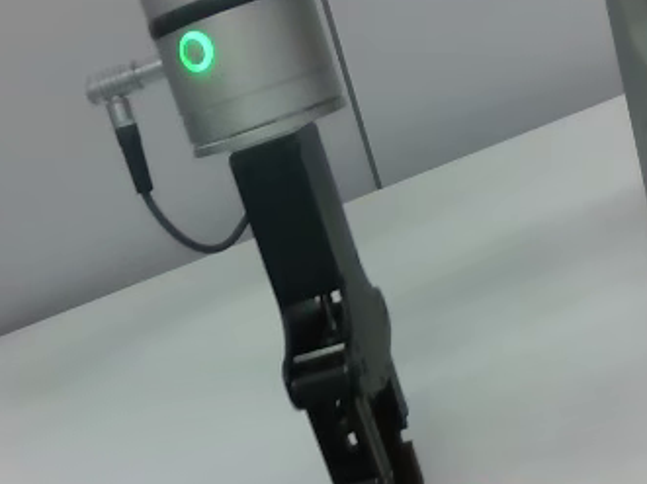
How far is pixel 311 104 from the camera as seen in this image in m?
0.382

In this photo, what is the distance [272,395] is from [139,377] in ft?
0.324

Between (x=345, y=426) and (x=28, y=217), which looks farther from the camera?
(x=28, y=217)

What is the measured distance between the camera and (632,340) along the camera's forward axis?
0.549 meters

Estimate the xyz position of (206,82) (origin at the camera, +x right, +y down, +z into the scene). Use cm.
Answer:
(-3.7, -5.0, 37.6)

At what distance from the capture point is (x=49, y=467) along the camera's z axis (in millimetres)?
601

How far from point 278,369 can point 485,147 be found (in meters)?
0.303

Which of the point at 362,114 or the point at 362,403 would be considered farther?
the point at 362,114

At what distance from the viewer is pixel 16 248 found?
2.546 ft

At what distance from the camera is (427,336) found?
605mm

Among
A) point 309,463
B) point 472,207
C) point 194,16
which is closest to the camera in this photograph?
point 194,16

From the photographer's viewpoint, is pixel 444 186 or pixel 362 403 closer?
pixel 362 403

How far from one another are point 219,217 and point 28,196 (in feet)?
0.423

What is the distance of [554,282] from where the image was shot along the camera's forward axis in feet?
2.028

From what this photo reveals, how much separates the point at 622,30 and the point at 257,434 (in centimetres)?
25.7

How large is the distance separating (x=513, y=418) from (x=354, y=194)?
1.134 ft

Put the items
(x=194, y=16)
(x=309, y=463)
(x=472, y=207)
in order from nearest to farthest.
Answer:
(x=194, y=16) < (x=309, y=463) < (x=472, y=207)

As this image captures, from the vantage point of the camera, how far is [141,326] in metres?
0.720

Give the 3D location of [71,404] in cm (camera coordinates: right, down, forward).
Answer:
(-14.1, 9.1, 65.5)

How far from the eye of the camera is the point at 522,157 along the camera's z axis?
77.6 centimetres

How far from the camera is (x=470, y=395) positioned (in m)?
0.547

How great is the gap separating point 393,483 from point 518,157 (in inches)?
15.39

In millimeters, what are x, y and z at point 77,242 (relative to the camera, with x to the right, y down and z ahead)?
(-164, 1, 786)
